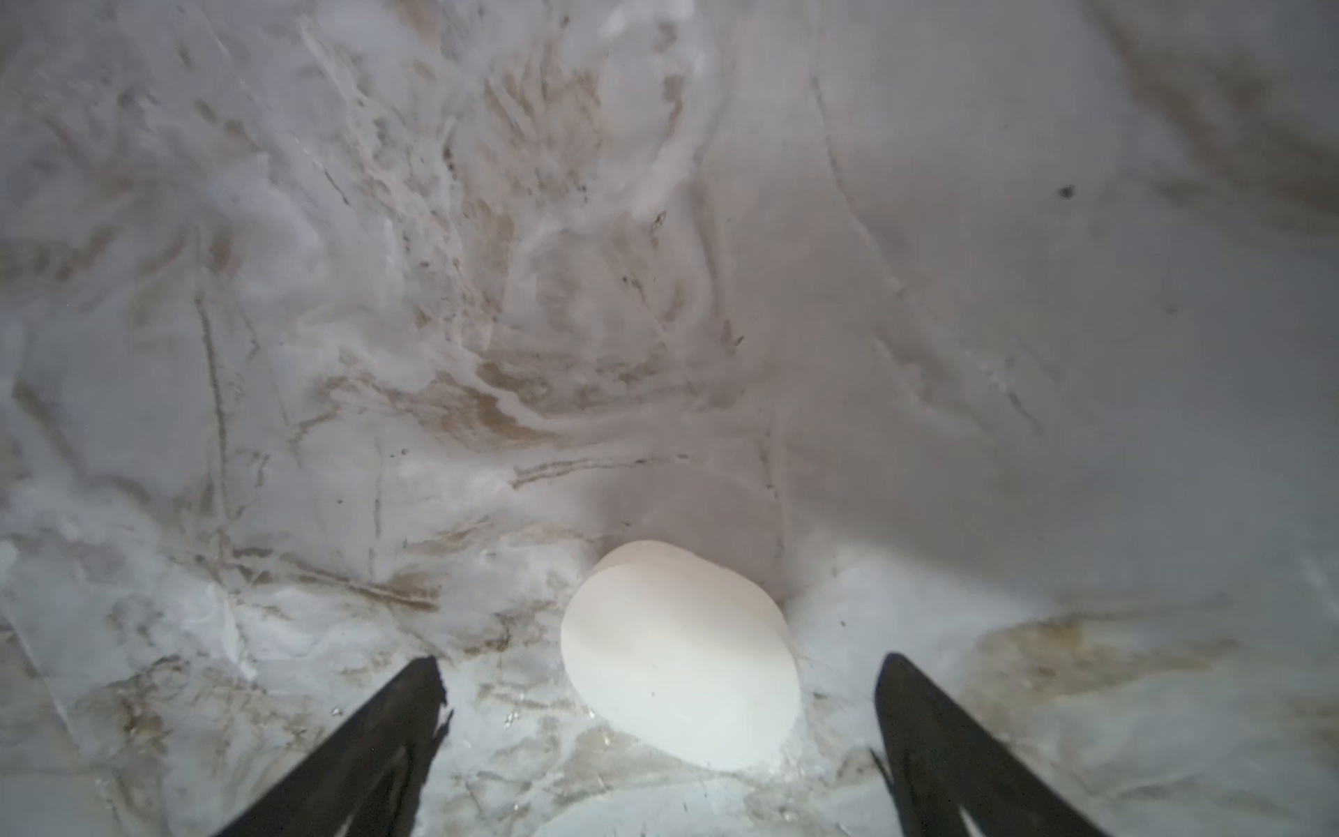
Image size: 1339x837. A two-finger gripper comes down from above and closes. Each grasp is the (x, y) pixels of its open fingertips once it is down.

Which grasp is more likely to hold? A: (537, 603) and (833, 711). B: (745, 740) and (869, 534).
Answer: A

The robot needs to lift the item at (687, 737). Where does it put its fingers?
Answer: [[559, 611], [822, 635]]

